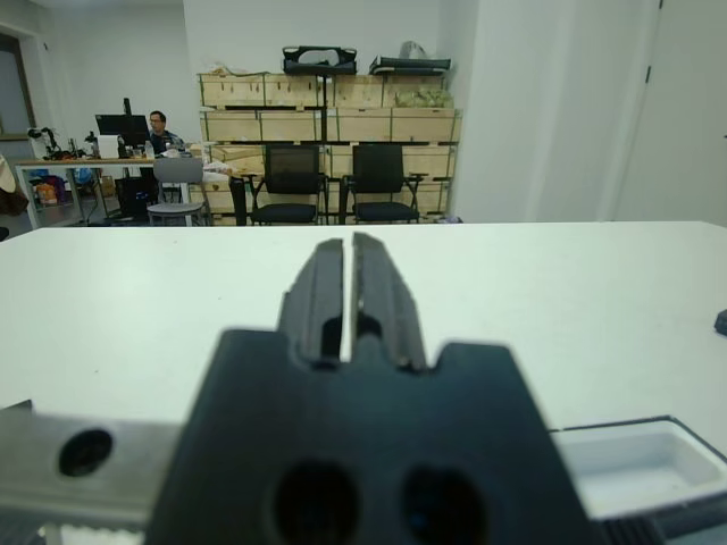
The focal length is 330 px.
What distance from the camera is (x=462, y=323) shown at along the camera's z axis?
308mm

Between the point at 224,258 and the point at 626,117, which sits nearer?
the point at 224,258

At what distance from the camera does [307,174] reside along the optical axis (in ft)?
7.70

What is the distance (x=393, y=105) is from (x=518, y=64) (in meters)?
0.83

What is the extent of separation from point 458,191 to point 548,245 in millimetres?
1927

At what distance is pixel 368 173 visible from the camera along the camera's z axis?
2.28 meters

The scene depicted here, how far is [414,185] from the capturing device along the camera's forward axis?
2364 millimetres

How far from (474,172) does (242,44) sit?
210.4 centimetres

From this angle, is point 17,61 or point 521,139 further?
point 17,61

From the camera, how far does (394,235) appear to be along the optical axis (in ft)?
1.99

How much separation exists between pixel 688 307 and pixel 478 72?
2228 millimetres

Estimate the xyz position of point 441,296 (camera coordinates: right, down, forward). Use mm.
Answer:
(106, 25, 363)

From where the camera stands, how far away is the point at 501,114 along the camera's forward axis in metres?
2.10

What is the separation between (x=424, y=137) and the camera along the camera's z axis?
239.4 cm

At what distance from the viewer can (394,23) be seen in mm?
2687

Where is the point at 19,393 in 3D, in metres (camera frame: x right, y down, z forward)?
(-0.218, 0.081, 0.220)

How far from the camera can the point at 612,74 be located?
1801mm

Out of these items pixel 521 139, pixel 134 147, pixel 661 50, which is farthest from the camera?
pixel 134 147

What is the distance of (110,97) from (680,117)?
4.89 metres

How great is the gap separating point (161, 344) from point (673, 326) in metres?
0.45

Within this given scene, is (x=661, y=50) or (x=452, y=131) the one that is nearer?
(x=661, y=50)

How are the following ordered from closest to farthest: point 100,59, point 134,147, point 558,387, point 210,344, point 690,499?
point 690,499
point 558,387
point 210,344
point 134,147
point 100,59

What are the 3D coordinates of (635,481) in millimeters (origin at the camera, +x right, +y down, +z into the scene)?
(140, 100, 156)
